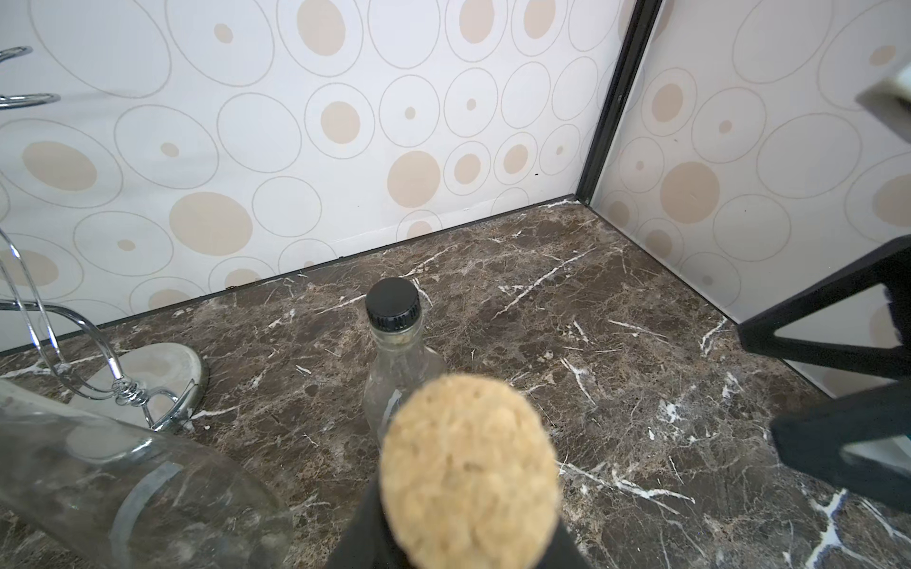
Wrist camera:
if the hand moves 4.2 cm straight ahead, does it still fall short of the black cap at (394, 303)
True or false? True
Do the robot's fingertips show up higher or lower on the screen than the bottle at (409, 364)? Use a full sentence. In the 2D image, the robot's fingertips appear lower than the bottle at (409, 364).
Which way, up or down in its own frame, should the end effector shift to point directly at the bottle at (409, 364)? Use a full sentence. In the gripper frame, pointing straight at the bottle at (409, 364) requires the gripper to move down.
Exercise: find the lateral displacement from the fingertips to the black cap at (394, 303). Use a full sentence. For the fingers to line up with the black cap at (394, 303), the hand should shift 3.0 cm to the left.
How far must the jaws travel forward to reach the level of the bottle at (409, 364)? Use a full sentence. The forward distance from the fingertips along the tool axis to the bottle at (409, 364) is 8.9 cm.
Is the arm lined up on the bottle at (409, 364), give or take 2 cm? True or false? False
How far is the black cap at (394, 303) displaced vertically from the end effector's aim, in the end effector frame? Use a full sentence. The up/down offset of the black cap at (394, 303) from the tool axis, in the end effector's frame, is 0.4 cm up.
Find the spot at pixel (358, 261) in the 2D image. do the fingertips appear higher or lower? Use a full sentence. The fingertips are lower in the 2D image.
